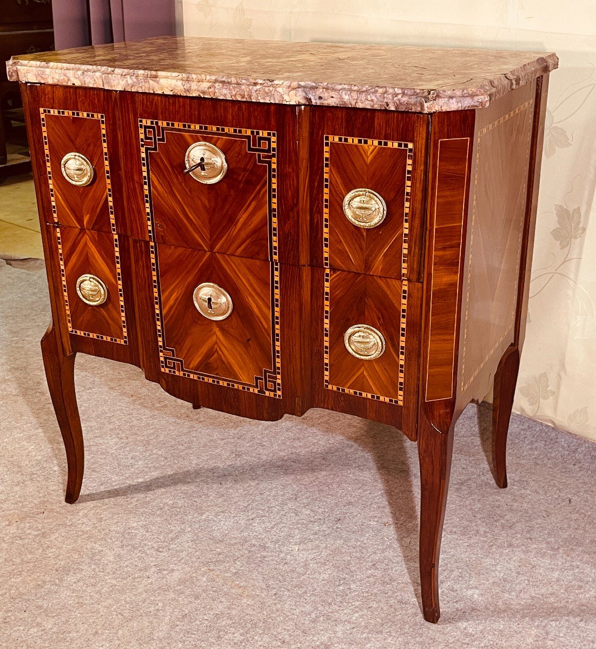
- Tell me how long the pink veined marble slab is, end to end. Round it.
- Approx. 0.9 meters
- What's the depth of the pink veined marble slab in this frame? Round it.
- Approx. 1.9 meters
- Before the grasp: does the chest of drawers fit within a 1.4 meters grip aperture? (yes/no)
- Yes
